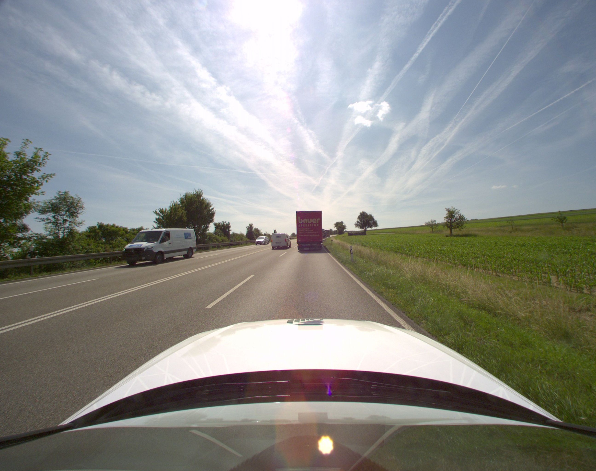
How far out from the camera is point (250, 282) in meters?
7.42

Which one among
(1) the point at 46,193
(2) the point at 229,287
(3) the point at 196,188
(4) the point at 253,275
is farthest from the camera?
(3) the point at 196,188

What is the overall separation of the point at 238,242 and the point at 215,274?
2914cm

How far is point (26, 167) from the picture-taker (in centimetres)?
1107

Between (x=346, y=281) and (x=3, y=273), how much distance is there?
16.2 meters

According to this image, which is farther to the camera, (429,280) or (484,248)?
(484,248)

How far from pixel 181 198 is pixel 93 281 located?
2476cm

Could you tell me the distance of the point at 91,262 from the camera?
1510 cm

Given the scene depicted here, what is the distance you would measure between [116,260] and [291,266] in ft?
50.8

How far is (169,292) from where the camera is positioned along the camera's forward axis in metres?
6.25

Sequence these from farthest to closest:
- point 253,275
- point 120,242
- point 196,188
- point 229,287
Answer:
point 196,188 → point 120,242 → point 253,275 → point 229,287

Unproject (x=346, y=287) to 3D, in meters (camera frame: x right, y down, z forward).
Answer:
(1.31, 1.54, 6.59)

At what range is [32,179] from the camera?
11529 mm

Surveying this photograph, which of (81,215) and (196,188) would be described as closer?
(81,215)

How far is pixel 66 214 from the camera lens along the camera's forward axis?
14301mm

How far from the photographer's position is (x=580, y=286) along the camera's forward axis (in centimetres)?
785

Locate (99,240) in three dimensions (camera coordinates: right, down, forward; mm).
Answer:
(-15679, 469, 17260)

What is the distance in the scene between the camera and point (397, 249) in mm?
25531

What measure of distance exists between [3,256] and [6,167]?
5.73 metres

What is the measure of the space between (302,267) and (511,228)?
60.4 meters

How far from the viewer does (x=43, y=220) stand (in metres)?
13.5

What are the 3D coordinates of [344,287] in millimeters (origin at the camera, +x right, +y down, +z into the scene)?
(1259, 1542, 6596)

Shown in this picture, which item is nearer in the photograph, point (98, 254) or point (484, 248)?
point (98, 254)
